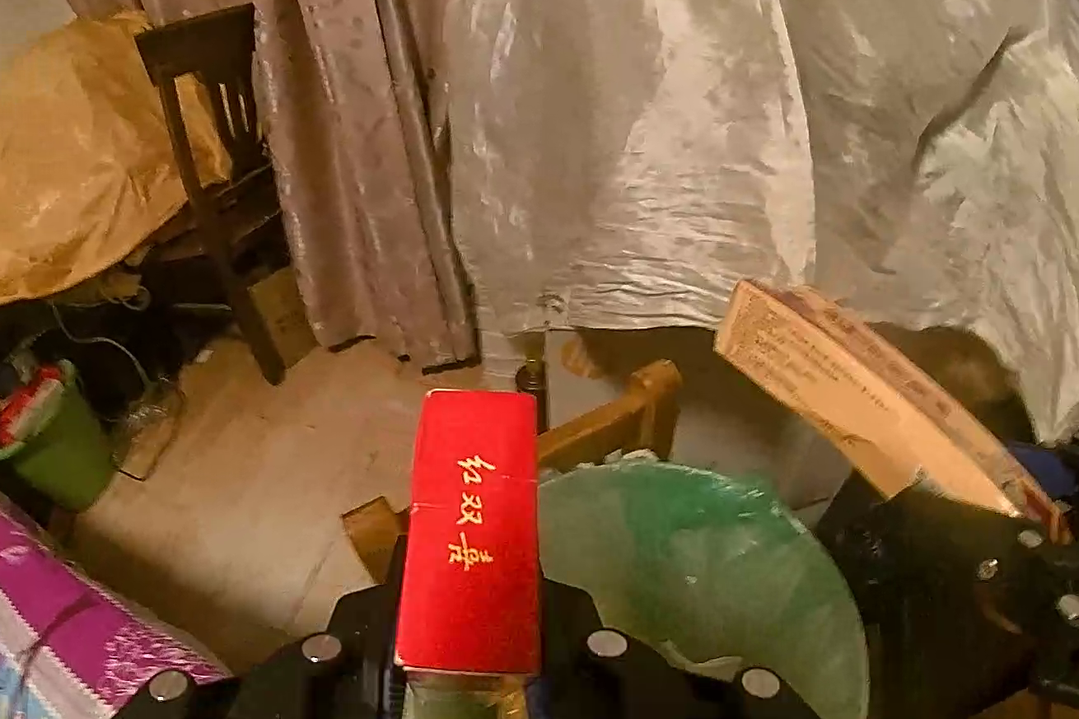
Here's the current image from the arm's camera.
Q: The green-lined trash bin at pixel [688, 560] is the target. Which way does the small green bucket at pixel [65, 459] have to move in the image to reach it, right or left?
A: right
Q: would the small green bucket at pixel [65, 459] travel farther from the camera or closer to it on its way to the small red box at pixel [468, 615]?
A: closer
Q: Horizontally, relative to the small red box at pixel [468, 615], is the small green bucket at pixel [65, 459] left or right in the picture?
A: left
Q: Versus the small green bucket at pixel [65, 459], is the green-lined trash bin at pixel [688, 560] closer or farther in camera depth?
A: closer
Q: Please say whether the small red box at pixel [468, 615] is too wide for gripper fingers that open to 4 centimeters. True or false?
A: False
